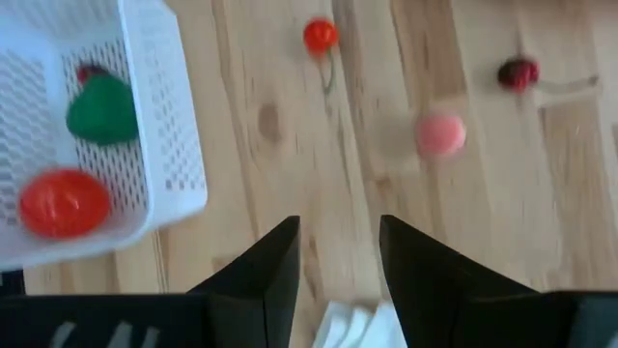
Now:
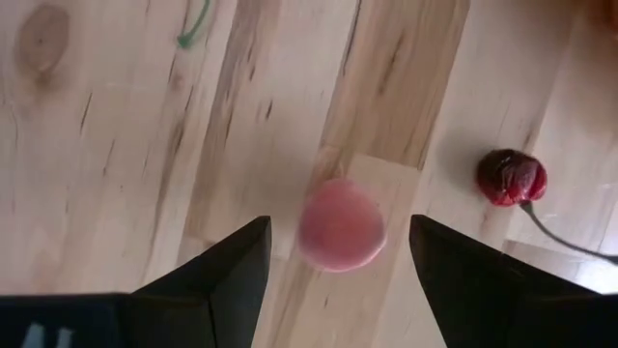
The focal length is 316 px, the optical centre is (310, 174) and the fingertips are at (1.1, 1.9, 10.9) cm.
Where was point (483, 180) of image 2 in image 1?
[505, 82]
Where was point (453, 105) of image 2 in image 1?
[468, 54]
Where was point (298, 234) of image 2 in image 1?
[420, 151]
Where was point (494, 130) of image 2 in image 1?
[497, 54]
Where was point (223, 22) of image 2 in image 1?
[339, 73]
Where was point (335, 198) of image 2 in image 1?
[429, 123]
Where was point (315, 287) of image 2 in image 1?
[441, 175]
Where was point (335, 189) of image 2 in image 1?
[427, 120]
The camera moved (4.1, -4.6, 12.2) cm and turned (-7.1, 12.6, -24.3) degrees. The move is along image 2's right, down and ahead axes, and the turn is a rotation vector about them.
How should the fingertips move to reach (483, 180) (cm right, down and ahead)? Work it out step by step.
Same point in image 1: (505, 82)
Lens distortion: small
Without the rotation = (505, 82) rotated by (7.1, -12.6, 24.3) degrees = (450, 121)
Parallax in y = 121 - 180 = -59 px
Pixels from centre = 121 - 174 = -53 px
Depth = (focal length * move down - pixels from centre * move ahead) / parallax = (316 * (-4.6) - (-53) * 12.2) / (-59) = (-1453.6 - (-646.6)) / (-59) = -807 / (-59) = 13.7 cm
Right of the camera = (x - centre x) * depth / focal length = (483 - 310) * 13.7 / 316 = 7.5 cm
Down from the camera = (y - centre y) * depth / focal length = (180 - 174) * 13.7 / 316 = 0.3 cm
Offset = (right, down, depth) - fingertips = (7.5, 0.3, 13.7) - (1.1, 1.9, 10.9) = (6.4, -1.6, 2.8) cm
Between the fingers? no
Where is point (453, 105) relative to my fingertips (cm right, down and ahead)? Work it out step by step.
Same point in image 1: (468, 54)
Lens distortion: small
Without the rotation = (468, 54) rotated by (7.1, -12.6, 24.3) degrees = (435, 81)
Parallax in y = 81 - 105 = -24 px
Pixels from centre = 81 - 174 = -93 px
Depth = (focal length * move down - pixels from centre * move ahead) / parallax = (316 * (-4.6) - (-93) * 12.2) / (-24) = (-1453.6 - (-1134.6)) / (-24) = -319 / (-24) = 13.3 cm
Right of the camera = (x - centre x) * depth / focal length = (453 - 310) * 13.3 / 316 = 6.0 cm
Down from the camera = (y - centre y) * depth / focal length = (105 - 174) * 13.3 / 316 = -2.9 cm
Offset = (right, down, depth) - fingertips = (6.0, -2.9, 13.3) - (1.1, 1.9, 10.9) = (4.9, -4.8, 2.4) cm
Between the fingers? no
